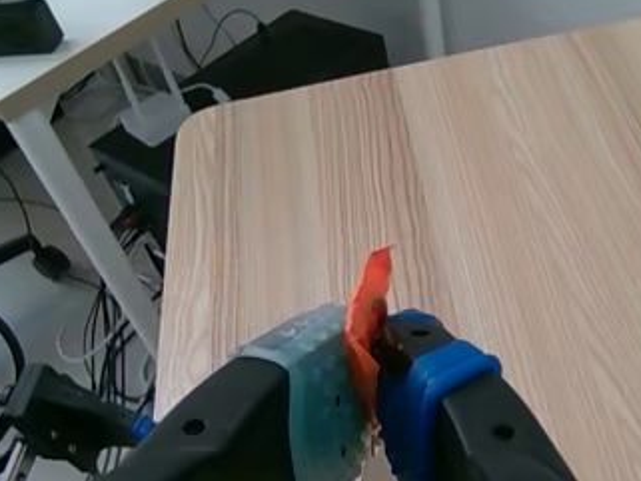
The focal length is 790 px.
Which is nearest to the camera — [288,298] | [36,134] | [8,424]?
[8,424]

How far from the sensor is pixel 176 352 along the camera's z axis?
55.0 centimetres

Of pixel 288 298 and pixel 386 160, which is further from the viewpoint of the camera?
pixel 386 160

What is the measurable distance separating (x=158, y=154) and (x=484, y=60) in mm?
615

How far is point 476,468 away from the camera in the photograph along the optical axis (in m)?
0.08

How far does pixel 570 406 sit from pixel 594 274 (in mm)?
108

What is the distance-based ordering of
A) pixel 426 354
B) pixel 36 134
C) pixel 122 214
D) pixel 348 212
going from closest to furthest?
pixel 426 354 < pixel 348 212 < pixel 36 134 < pixel 122 214

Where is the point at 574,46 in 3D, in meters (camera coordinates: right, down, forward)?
(0.230, -0.177, 0.703)

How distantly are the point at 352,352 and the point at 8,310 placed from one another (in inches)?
68.85

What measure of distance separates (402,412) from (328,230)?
499mm

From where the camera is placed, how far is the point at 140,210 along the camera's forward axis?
4.109 feet

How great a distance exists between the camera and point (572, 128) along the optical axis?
622 millimetres

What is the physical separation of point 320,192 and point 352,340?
0.52 meters

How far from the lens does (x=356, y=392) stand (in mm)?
121

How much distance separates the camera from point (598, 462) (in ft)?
1.34

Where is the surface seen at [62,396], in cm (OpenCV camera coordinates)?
(-11.9, 7.3, 38.1)

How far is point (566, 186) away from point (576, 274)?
9.2 centimetres

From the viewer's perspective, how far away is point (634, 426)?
42.0 centimetres

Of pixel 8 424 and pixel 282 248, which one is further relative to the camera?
pixel 282 248

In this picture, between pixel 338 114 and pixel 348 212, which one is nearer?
pixel 348 212

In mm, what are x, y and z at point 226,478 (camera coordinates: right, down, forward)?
(-10, 26, 87)

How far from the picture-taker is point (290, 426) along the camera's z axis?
0.10 meters

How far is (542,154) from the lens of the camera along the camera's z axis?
0.61m
